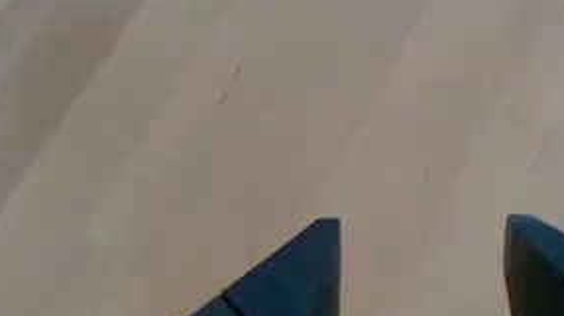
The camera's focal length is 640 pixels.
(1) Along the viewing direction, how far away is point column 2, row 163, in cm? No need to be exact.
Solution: about 33 cm
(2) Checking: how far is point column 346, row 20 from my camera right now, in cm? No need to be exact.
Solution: about 30 cm
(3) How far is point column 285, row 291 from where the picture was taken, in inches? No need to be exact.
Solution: about 3 in
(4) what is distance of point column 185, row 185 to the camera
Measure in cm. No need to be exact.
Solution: about 29 cm
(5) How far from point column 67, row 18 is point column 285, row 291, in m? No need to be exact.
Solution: about 0.31 m
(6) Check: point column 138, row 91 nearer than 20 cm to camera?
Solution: no
